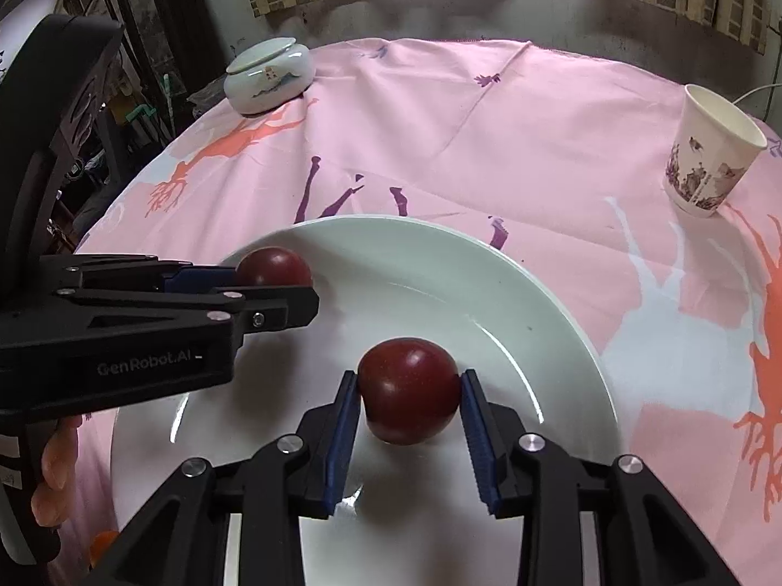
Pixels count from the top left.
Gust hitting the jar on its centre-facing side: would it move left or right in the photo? left
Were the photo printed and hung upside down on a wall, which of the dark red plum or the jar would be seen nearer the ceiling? the dark red plum
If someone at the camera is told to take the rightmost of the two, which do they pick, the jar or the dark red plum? the dark red plum
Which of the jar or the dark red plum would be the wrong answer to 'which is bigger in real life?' the dark red plum
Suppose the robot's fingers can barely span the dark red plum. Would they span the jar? no
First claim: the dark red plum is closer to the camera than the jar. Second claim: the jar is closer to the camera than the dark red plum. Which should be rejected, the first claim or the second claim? the second claim
